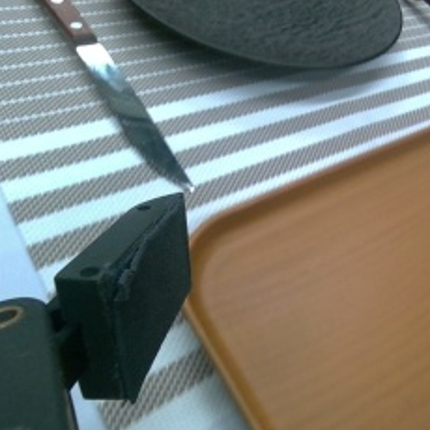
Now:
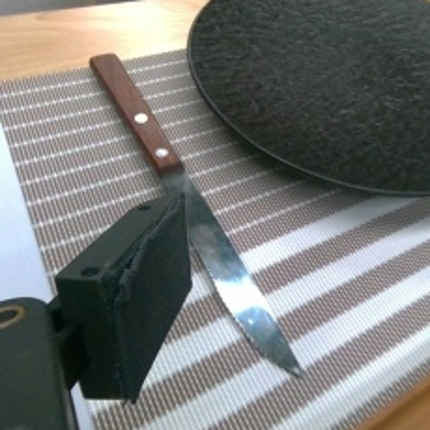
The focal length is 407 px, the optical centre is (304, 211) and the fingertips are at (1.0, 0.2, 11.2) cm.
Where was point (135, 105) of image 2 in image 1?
out of view
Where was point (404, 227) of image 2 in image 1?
[291, 102]
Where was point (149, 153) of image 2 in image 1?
[64, 26]
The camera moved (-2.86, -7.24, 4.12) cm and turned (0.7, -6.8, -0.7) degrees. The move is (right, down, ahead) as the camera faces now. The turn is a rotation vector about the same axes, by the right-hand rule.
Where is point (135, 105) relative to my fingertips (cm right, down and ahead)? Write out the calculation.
Match in image 1: out of view, so can't triangulate
Depth by eye: about 21.1 cm
Right of the camera = (x - centre x) * depth / focal length = (135 - 304) * 21.1 / 407 = -8.8 cm
Down from the camera = (y - centre y) * depth / focal length = (105 - 211) * 21.1 / 407 = -5.5 cm
Offset = (right, down, depth) - fingertips = (-8.8, -5.5, 21.1) - (1.0, 0.2, 11.2) = (-9.8, -5.7, 9.9) cm
Between the fingers? no
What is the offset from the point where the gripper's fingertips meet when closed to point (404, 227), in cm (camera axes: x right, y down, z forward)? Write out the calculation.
Match in image 1: (291, 102)
Lens distortion: small
Without the rotation = (291, 102) rotated by (-0.7, 6.8, 0.7) degrees = (341, 107)
Parallax in y = 107 - 227 = -120 px
Pixels from centre = 107 - 211 = -104 px
Depth = (focal length * move down - pixels from centre * move ahead) / parallax = (407 * (-7.24) - (-104) * 4.12) / (-120) = (-2946.68 - (-428.48)) / (-120) = -2518.2 / (-120) = 21.0 cm
Right of the camera = (x - centre x) * depth / focal length = (404 - 304) * 21.0 / 407 = 5.2 cm
Down from the camera = (y - centre y) * depth / focal length = (227 - 211) * 21.0 / 407 = 0.8 cm
Offset = (right, down, depth) - fingertips = (5.2, 0.8, 21.0) - (1.0, 0.2, 11.2) = (4.2, 0.6, 9.8) cm
Between the fingers? no
